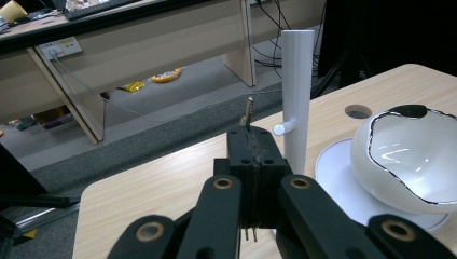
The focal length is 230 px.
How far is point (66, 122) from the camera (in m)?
1.751
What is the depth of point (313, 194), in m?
0.066
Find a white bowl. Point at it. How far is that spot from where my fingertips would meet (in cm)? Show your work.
Where the fingertips would meet: at (248, 145), depth ≈ 11.4 cm
White bowl: at (403, 148), depth ≈ 32.6 cm
Forward = object depth - fingertip depth = 32.6 - 11.4 = 21.2 cm
Right of the fingertips ≈ 23.6 cm
Down from the fingertips ≈ 1.9 cm
Distance = sqrt(forward^2 + right^2 + down^2) = sqrt(21.2^2 + 23.6^2 + 1.9^2) = 31.8 cm
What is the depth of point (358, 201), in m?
0.315
